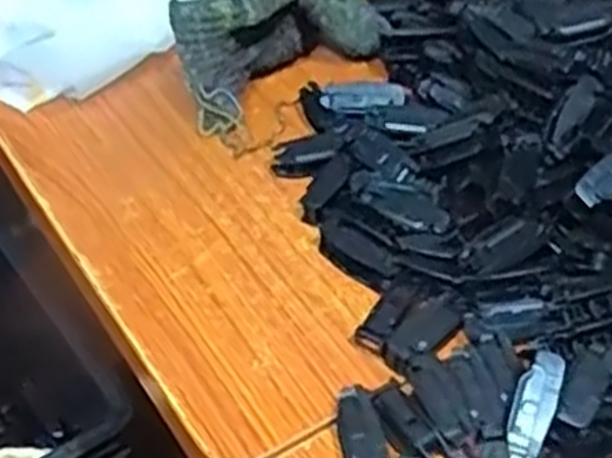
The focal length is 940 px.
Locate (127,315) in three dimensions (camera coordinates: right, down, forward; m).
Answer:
(-0.089, 0.043, 0.467)

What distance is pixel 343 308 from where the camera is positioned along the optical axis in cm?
46.6

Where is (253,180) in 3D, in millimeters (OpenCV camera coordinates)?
(-29, -27, 531)

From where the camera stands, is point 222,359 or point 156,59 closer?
point 222,359

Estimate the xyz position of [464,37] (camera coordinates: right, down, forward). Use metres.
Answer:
(0.096, -0.116, 0.573)

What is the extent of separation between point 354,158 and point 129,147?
132 millimetres

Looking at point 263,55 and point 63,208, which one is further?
point 263,55

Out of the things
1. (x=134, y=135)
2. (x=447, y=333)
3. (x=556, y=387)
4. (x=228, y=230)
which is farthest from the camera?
(x=134, y=135)

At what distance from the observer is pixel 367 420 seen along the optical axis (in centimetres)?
40.7

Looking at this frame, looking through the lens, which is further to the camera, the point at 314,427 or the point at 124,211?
the point at 124,211

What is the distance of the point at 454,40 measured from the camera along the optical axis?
0.58 m

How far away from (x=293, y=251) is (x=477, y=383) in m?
0.13

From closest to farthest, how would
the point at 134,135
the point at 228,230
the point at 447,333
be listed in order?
1. the point at 447,333
2. the point at 228,230
3. the point at 134,135

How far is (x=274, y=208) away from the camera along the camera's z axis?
516 mm

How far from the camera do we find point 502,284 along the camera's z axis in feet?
1.46

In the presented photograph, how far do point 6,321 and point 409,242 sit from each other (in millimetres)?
699

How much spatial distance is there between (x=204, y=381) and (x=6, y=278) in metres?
0.66

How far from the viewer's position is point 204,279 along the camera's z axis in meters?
0.48

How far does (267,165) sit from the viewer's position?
53.8 cm

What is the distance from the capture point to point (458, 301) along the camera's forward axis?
44.7 cm

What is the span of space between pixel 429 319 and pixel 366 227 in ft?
0.22

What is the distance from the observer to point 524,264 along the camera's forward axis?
1.462ft
